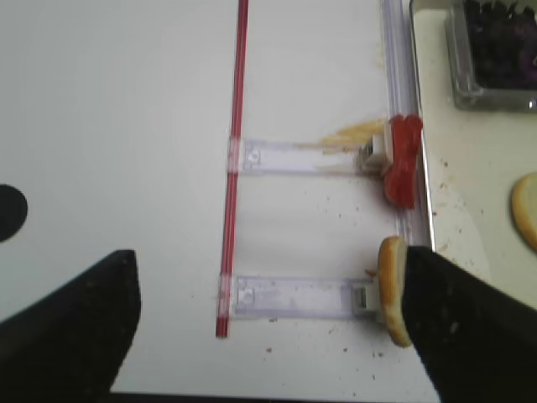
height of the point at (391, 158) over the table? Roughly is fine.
2 inches.
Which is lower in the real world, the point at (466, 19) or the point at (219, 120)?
The point at (219, 120).
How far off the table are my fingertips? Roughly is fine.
10 inches.
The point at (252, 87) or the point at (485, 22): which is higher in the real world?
The point at (485, 22).
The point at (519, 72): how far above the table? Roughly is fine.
1 inch.
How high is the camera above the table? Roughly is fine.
15 inches.
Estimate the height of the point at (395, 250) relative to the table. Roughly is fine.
3 inches.
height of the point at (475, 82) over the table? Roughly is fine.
2 inches.
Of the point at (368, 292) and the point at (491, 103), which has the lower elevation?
The point at (491, 103).
